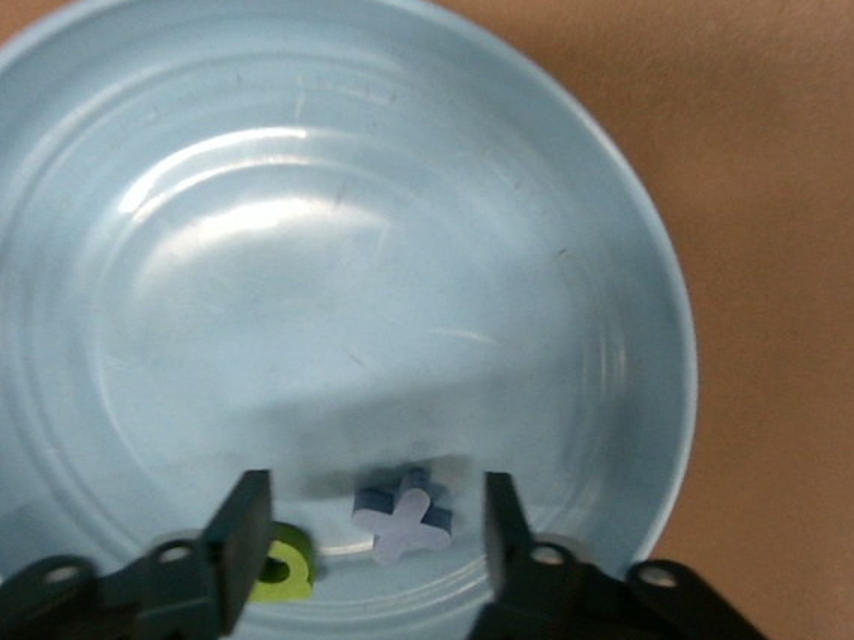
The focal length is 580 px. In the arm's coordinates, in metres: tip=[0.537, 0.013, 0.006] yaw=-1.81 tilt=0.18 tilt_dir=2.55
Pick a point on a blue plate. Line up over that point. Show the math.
Blue plate: pixel (588, 235)
Spot straight below the gripper: (376, 518)
Error right in the picture ≈ 0.053 m
Error up in the picture ≈ 0.081 m
Picture right, in the arm's axes = (cos(yaw), sin(yaw)) = (cos(-1.81), sin(-1.81)) = (-0.237, -0.972)
Picture up, in the arm's axes = (-sin(yaw), cos(yaw)) = (0.972, -0.237)
Move = error right * picture right + error up * picture up = 0.053 * (-0.237, -0.972) + 0.081 * (0.972, -0.237) = (0.066, -0.071) m
New position = tip + move = (0.537, 0.013) + (0.066, -0.071) = (0.603, -0.058) m
Distance to move = sqrt(0.066^2 + (-0.071)^2) = 0.097 m
Lined up already (within 0.02 m)? 0.097 >= 0.02, so no
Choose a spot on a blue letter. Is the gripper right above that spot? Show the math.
Blue letter: pixel (406, 519)
Spot straight below the gripper: (376, 518)
Error right in the picture ≈ 0.008 m
Error up in the picture ≈ 0.000 m
Picture right, in the arm's axes = (cos(yaw), sin(yaw)) = (cos(-1.81), sin(-1.81)) = (-0.237, -0.972)
Picture up, in the arm's axes = (-sin(yaw), cos(yaw)) = (0.972, -0.237)
Move = error right * picture right + error up * picture up = 0.008 * (-0.237, -0.972) + 0.000 * (0.972, -0.237) = (-0.002, -0.008) m
New position = tip + move = (0.537, 0.013) + (-0.002, -0.008) = (0.535, 0.005) m
Distance to move = sqrt((-0.002)^2 + (-0.008)^2) = 0.008 m
Lined up (within 0.02 m)? 0.008 < 0.02, so yes
